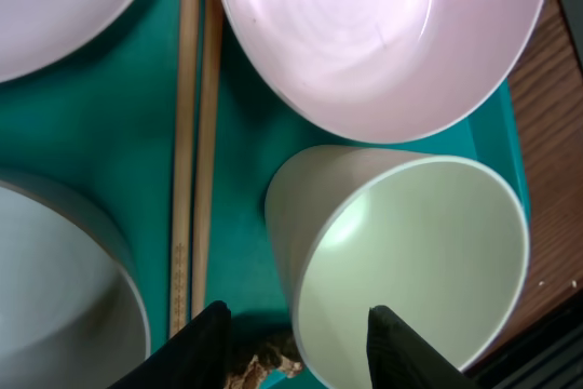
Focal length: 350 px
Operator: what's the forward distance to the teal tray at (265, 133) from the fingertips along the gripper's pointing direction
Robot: For the fingertips to be even with the teal tray at (265, 133), the arm must advance 0.083 metres.
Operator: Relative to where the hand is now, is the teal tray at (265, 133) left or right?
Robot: In this image, the teal tray at (265, 133) sits on the gripper's left.
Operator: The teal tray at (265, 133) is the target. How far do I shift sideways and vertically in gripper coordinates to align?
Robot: The alignment correction needed for the teal tray at (265, 133) in the tool frame is 0.015 metres to the left and 0.028 metres up.
